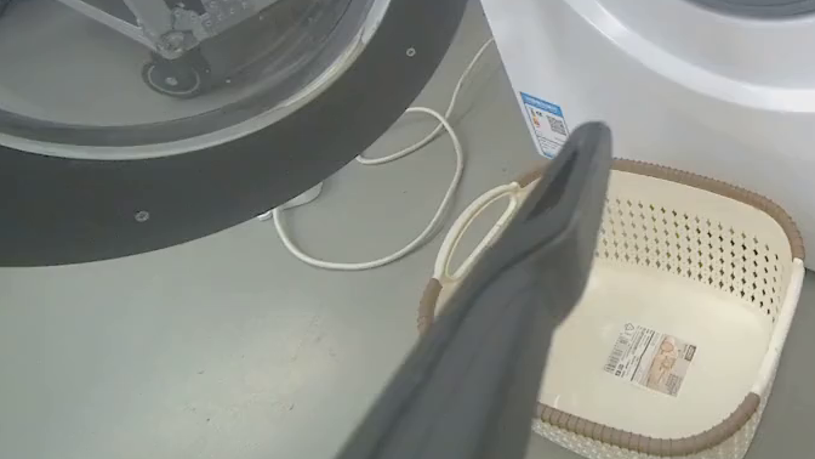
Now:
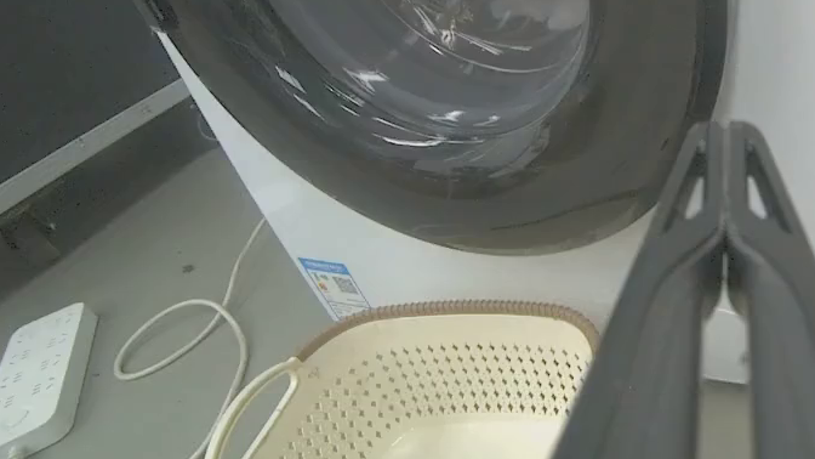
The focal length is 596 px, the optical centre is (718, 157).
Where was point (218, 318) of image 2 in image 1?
[441, 128]
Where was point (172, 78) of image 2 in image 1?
out of view
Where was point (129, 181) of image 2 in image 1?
out of view
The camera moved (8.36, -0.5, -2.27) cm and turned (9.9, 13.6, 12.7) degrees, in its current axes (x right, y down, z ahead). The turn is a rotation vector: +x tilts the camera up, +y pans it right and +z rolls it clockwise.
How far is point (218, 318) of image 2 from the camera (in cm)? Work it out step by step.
In image 1: (441, 128)
Lens distortion: too large to triangulate
Depth by eye: about 82.4 cm
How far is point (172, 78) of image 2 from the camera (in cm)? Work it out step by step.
In image 1: out of view, so can't triangulate
Depth by eye: about 111.4 cm
